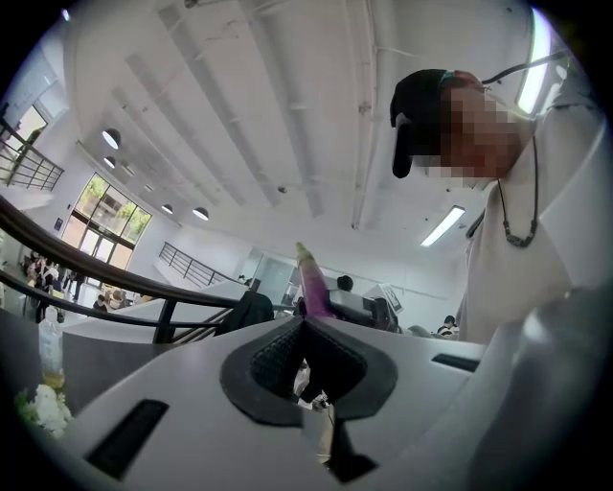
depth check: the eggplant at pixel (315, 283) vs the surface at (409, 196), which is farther The surface at (409, 196) is further.
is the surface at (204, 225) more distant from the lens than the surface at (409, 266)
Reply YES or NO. YES
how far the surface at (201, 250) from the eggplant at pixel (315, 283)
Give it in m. Estimated: 6.10 m.
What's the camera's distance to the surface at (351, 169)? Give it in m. Its depth is about 2.44 m.
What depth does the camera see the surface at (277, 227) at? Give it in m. The camera is 4.46 m from the surface at (277, 227).
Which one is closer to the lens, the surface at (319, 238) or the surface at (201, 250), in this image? The nearer one is the surface at (319, 238).
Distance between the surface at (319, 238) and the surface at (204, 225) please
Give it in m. That's roughly 4.64 m.
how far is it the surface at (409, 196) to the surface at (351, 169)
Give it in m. 1.20 m or so.
